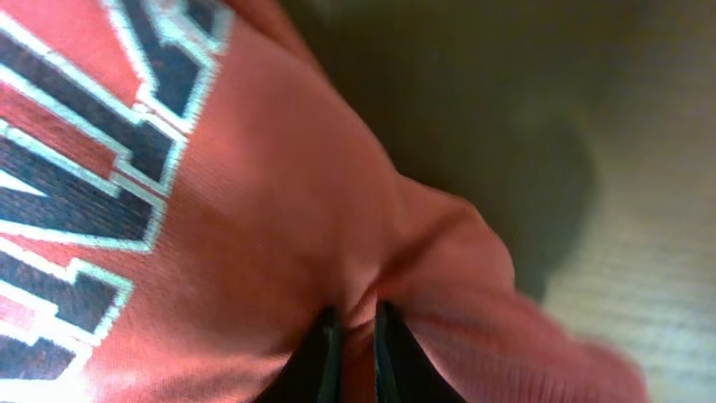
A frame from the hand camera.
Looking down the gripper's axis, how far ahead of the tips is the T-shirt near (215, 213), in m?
0.007 m
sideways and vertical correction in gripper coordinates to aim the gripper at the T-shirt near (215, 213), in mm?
Left by 34 mm; up by 32 mm
